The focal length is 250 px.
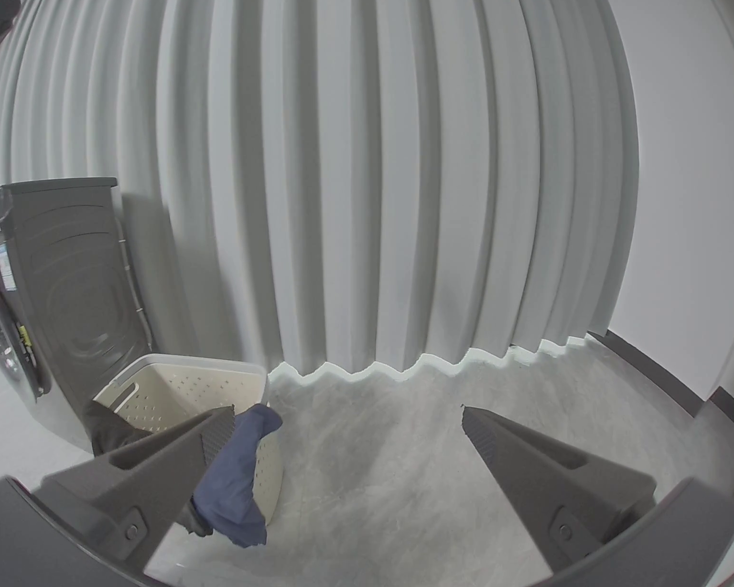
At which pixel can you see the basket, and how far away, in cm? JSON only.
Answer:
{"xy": [171, 387], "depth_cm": 52.3}

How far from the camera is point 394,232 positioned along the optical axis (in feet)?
2.757

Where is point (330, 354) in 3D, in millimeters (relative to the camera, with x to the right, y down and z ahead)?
(-147, 254, 1011)

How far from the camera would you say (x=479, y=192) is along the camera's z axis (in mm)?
786

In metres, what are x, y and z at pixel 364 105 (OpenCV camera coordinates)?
(0.003, -0.584, 0.660)

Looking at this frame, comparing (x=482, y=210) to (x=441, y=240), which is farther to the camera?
(x=441, y=240)

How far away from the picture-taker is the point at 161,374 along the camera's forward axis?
50.6 centimetres

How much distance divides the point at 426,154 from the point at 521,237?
0.486 metres

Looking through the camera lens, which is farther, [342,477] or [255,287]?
[255,287]

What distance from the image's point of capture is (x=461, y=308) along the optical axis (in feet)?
3.117

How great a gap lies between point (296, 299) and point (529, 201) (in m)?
0.929

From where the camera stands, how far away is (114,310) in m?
0.549

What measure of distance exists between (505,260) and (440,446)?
2.353 feet

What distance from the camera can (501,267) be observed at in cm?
94.1

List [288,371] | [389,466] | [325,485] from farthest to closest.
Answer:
[288,371], [389,466], [325,485]

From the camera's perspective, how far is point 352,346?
3.097ft

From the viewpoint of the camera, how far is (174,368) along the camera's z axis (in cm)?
50.5

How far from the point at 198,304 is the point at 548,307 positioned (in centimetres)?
147.0
